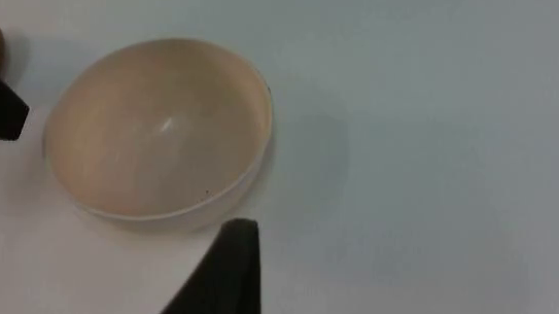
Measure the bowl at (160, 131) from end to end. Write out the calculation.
True size ≈ 14.6 cm
Edges: (44, 130), (272, 135)
Apparent size = √((272 − 44)² + (135 − 130)²) = 228 px
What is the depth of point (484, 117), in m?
0.475
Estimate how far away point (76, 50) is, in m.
0.539
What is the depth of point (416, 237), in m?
0.413
